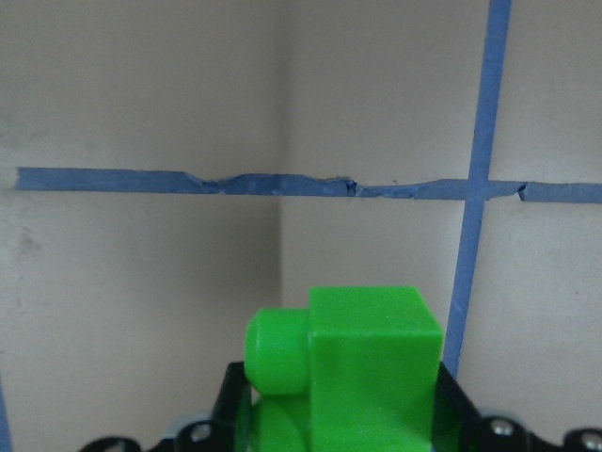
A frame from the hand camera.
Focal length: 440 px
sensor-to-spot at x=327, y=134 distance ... 20 centimeters
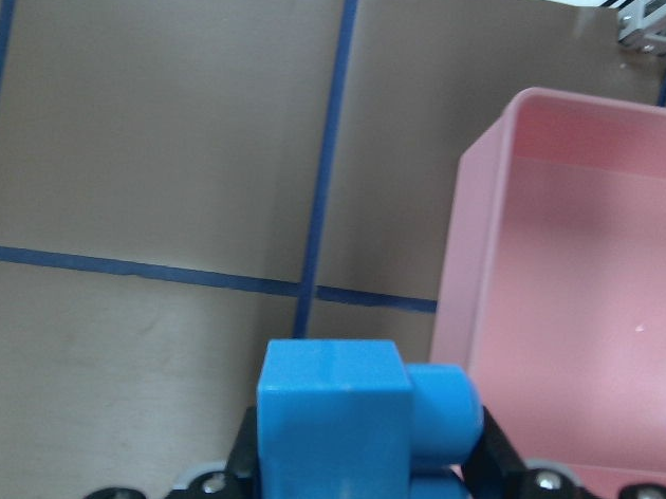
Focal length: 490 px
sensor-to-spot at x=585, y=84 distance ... 37 centimeters
